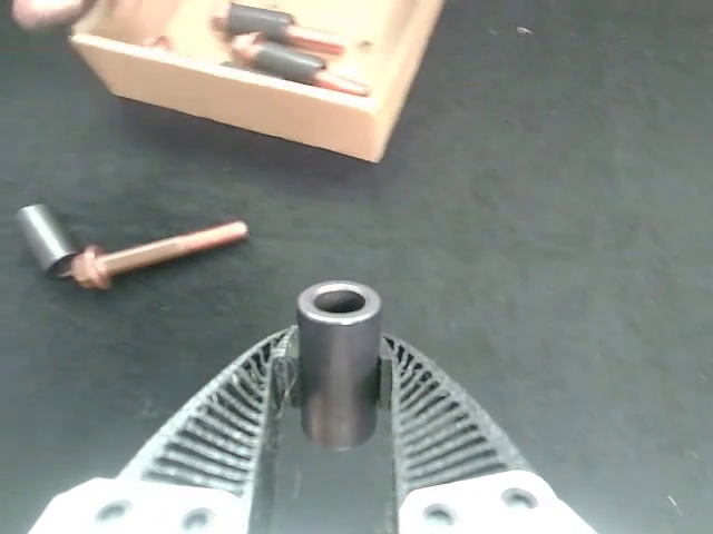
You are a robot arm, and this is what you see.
Looking through the camera, the surface at (93, 467) is about 20.6 centimetres away.
Between the surface at (273, 377) and the surface at (599, 265), the one closer to the camera is the surface at (273, 377).
The camera is separated from the surface at (174, 327) by 22.7 centimetres.
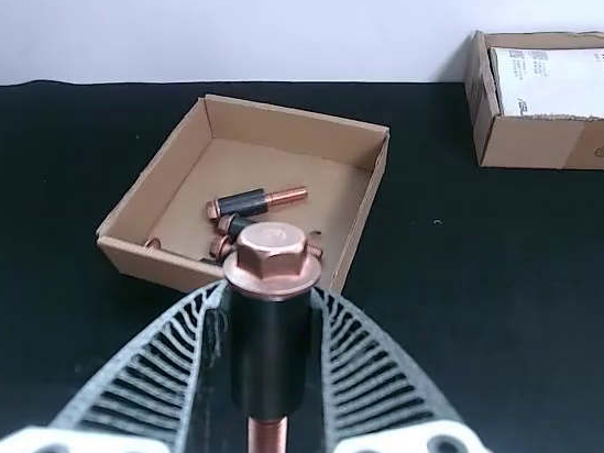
Looking through the camera, the surface at (202, 224) is about 37.3 centimetres away.
Between the surface at (547, 420) and the surface at (46, 439), the one closer to the camera is the surface at (46, 439).
The camera is separated from the surface at (574, 319) by 30.9 centimetres.
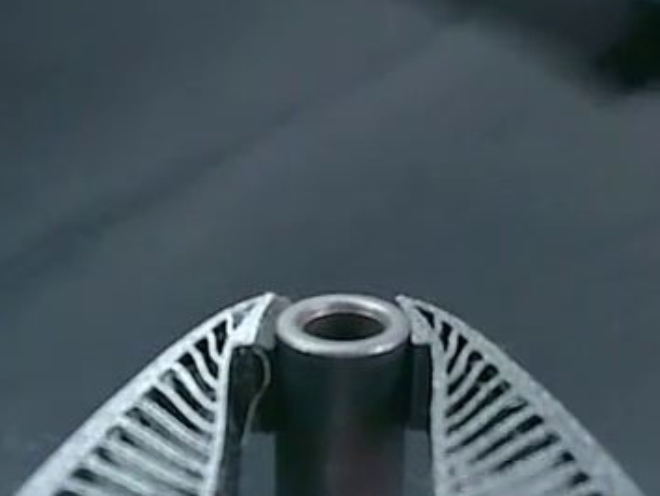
Looking through the camera, the surface at (478, 444) is about 9.8 centimetres away.
Between the surface at (573, 444) and the surface at (179, 69), the one closer to the camera is the surface at (573, 444).
The camera is separated from the surface at (56, 142) by 37.1 centimetres.
